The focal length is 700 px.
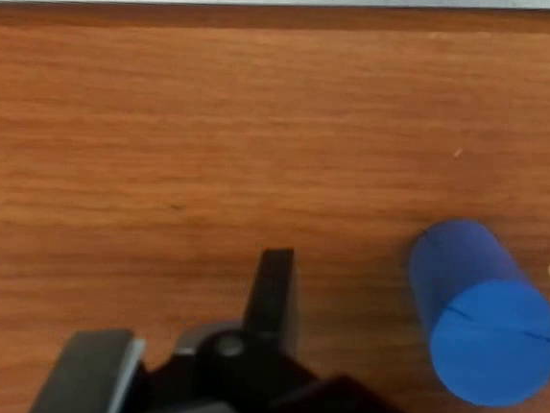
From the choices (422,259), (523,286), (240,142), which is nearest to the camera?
(523,286)

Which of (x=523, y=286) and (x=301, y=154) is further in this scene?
(x=301, y=154)

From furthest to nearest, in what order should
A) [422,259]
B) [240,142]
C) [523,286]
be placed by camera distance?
1. [240,142]
2. [422,259]
3. [523,286]

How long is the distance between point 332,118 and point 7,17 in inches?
3.94

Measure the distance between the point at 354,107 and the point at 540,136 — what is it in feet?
0.19

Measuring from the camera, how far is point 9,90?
0.729 ft

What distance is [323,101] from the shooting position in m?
0.21

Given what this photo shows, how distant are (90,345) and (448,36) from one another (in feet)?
0.45

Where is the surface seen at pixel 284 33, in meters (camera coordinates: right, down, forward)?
(0.003, -0.051, 0.208)

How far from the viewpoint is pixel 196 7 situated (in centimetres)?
21.7

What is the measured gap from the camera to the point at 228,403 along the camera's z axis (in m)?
0.11

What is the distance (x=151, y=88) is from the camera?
216mm

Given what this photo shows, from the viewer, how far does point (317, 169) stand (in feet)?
0.70

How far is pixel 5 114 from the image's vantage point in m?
0.22

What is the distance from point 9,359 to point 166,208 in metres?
0.07

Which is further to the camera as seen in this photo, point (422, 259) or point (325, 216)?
point (325, 216)

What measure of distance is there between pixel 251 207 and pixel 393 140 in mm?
48

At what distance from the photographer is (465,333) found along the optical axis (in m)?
0.15

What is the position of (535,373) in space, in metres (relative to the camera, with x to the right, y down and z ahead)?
(0.058, 0.037, 0.152)

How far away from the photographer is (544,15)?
0.20 meters

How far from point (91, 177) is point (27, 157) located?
0.065 ft

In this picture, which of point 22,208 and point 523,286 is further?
point 22,208

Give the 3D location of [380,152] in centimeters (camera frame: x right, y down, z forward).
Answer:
(3.2, -1.6, 21.0)
